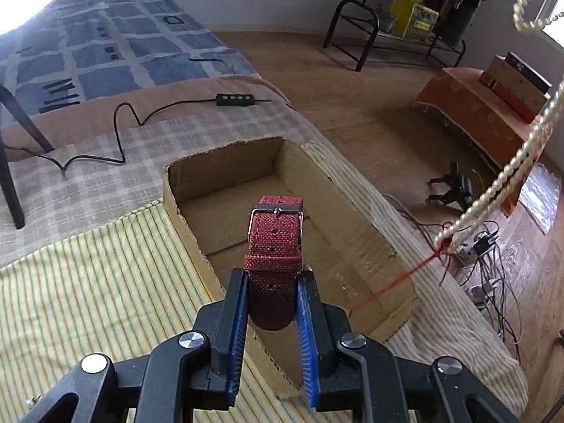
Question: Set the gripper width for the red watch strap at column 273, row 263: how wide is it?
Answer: Approx. 2.1 centimetres

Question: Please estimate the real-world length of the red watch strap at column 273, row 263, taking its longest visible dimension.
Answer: Approx. 5.5 centimetres

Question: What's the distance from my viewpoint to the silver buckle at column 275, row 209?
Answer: Approx. 12.6 centimetres

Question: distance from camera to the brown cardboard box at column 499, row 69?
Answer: Approx. 134.4 centimetres

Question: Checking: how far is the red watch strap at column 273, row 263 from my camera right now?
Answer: Approx. 11.4 centimetres

